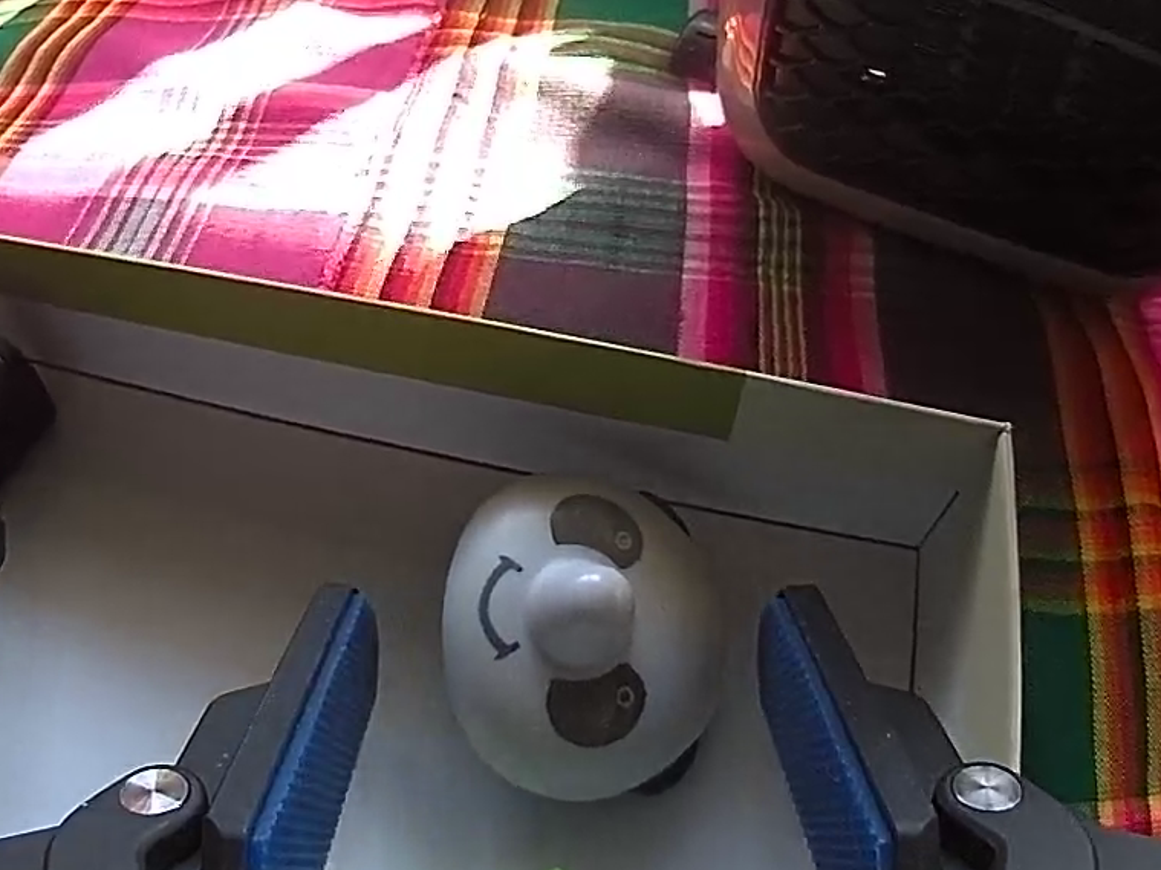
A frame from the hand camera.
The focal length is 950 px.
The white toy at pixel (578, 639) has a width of 3.5 cm.
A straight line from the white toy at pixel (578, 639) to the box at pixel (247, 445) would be 7.1 cm long.
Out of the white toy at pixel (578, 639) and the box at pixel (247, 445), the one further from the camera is the box.
